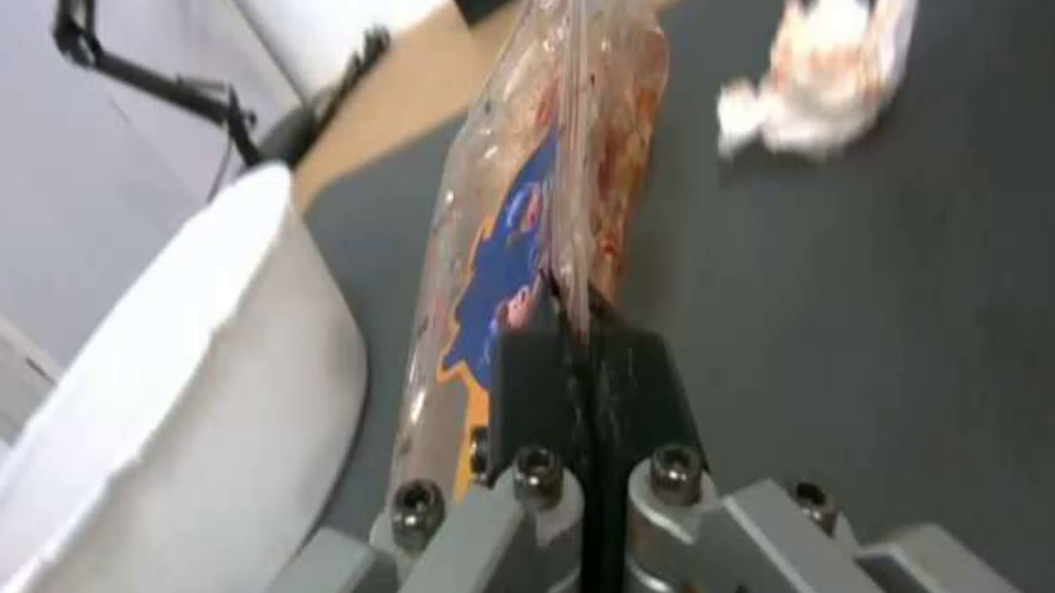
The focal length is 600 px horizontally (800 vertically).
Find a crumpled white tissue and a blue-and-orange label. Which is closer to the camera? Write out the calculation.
Crumpled white tissue: pixel (820, 77), depth ≈ 22.7 cm
Blue-and-orange label: pixel (538, 207), depth ≈ 16.2 cm
Comparison: 16.2 < 22.7
Closer: blue-and-orange label
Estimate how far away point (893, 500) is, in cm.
15.9
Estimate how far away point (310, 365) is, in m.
0.295
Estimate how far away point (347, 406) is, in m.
0.318
